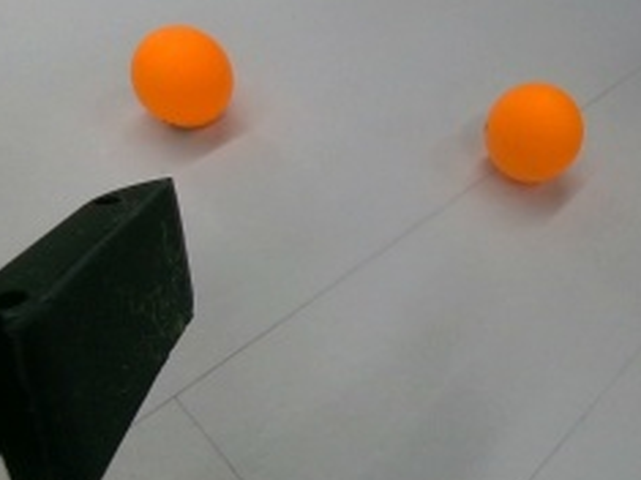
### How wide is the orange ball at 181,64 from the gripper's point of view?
3.8 cm.

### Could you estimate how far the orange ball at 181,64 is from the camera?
22.9 cm.

